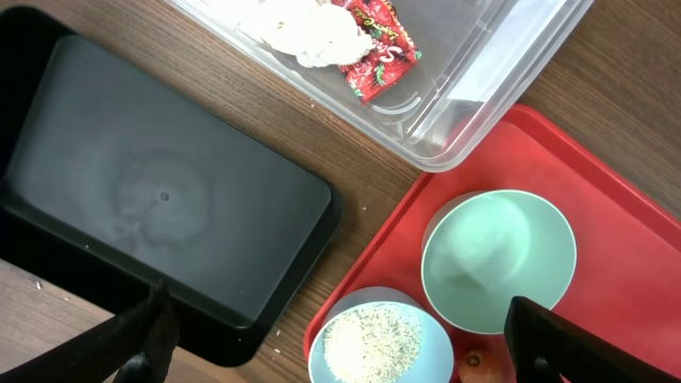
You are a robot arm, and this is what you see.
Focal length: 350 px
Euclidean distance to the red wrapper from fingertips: 8.1 inches
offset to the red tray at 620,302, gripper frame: right 10.5 inches, down 6.5 inches and forward 7.0 inches
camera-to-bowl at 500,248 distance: 12.2 inches
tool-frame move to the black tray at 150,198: left 6.5 inches, down 2.5 inches and forward 7.6 inches
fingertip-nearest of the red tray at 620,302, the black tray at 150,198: the black tray
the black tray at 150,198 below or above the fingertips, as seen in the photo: above
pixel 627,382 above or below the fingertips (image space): below
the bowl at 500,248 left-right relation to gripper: right
